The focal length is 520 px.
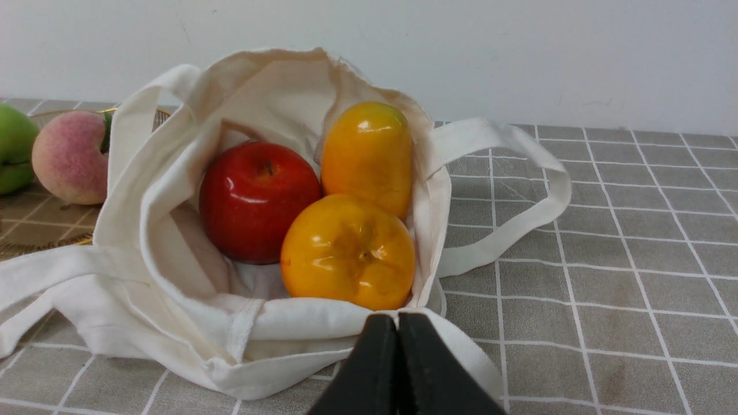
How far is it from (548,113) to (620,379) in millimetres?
292

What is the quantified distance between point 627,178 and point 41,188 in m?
0.46

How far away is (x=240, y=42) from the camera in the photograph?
1.642 feet

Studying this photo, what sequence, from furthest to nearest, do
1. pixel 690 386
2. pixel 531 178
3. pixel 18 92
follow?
1. pixel 18 92
2. pixel 531 178
3. pixel 690 386

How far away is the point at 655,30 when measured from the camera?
437 millimetres

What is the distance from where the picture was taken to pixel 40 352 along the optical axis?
0.884 feet

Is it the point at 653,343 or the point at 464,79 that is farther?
the point at 464,79

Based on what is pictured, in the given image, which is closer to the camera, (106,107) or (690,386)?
(690,386)

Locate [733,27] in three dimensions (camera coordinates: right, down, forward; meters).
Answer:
(0.298, -0.151, 0.425)

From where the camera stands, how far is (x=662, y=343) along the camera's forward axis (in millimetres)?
286

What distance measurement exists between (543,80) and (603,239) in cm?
18.3

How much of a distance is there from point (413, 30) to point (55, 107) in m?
0.37

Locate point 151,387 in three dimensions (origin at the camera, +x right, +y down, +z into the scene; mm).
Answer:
(-105, 85, 255)

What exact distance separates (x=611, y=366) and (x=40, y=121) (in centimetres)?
53.2

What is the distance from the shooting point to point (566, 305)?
1.005 feet

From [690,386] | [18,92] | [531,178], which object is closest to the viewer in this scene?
[690,386]

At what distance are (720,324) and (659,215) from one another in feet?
0.34

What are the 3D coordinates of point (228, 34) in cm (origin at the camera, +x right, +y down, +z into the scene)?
(-13.3, -17.0, 49.8)

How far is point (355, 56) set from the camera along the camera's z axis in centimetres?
49.1

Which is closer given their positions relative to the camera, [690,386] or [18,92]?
[690,386]

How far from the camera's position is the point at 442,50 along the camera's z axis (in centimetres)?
47.4

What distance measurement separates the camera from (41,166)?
13.85 inches

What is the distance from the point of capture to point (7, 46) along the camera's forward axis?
54.4 centimetres
